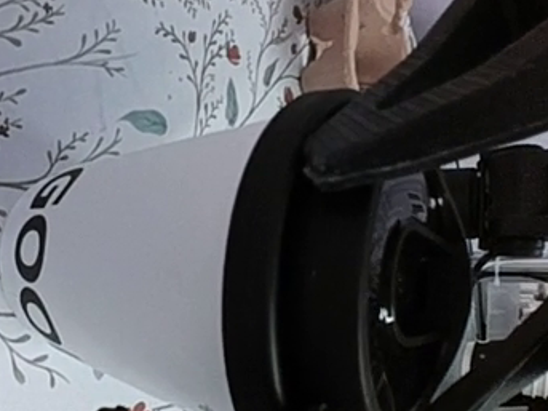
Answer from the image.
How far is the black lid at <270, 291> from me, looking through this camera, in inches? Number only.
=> 3.5
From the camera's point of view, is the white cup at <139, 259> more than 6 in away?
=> no
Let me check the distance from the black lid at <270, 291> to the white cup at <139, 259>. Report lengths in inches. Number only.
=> 1.3
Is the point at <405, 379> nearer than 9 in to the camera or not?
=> yes
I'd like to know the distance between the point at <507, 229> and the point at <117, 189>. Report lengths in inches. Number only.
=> 10.7
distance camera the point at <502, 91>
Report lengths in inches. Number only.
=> 3.0
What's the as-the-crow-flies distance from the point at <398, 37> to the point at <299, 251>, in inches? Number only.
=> 12.3
